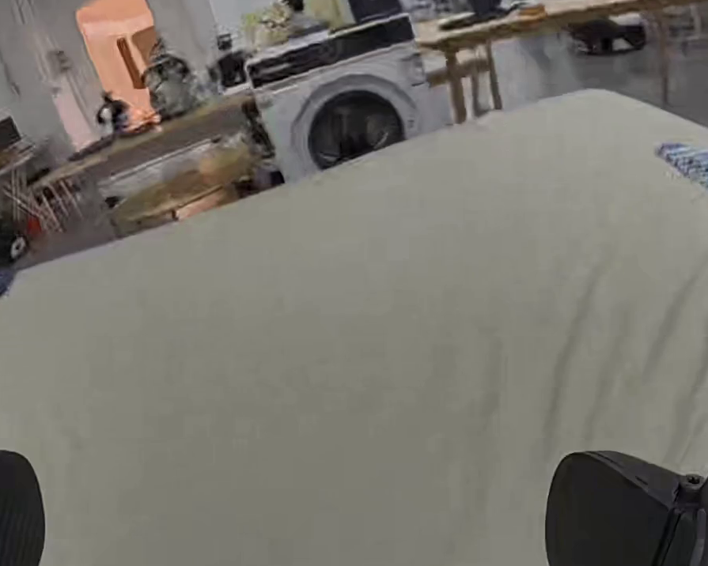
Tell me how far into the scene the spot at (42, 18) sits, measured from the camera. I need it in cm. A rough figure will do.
The spot at (42, 18) has a depth from the camera of 453 cm.
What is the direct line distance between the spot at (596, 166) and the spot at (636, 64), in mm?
The segment joining the spot at (596, 166) and the spot at (636, 64) has a length of 3452 mm.
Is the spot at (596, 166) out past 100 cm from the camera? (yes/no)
no
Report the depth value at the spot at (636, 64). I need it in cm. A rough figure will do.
Along the camera's viewing axis, the spot at (636, 64) is 305 cm out.
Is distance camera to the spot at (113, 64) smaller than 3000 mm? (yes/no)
no
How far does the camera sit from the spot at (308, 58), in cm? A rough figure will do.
The spot at (308, 58) sits 136 cm from the camera.
